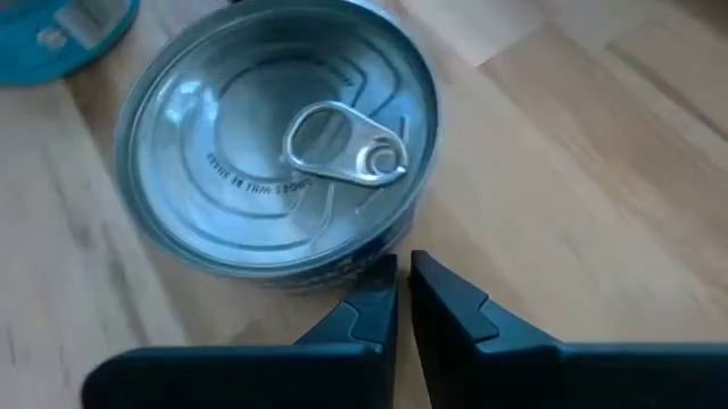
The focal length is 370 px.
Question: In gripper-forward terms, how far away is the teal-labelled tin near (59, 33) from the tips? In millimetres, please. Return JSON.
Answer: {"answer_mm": 53}

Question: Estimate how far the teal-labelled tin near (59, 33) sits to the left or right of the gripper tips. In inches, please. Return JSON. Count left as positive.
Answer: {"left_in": 4.9}

